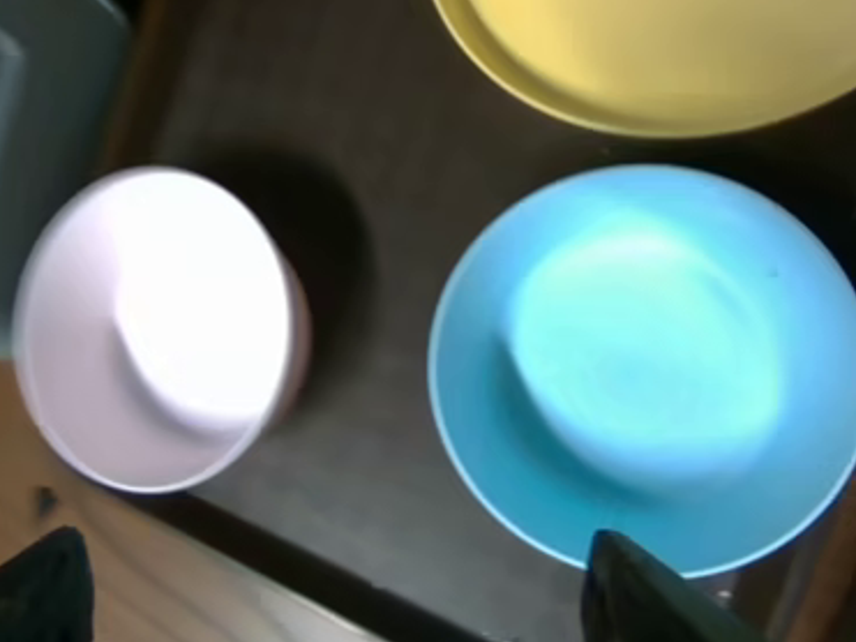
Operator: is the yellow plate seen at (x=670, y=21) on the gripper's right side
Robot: yes
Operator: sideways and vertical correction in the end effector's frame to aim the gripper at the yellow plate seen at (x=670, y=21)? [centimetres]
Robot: right: 11.8; up: 5.8
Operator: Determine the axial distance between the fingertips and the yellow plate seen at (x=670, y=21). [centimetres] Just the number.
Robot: 20.9
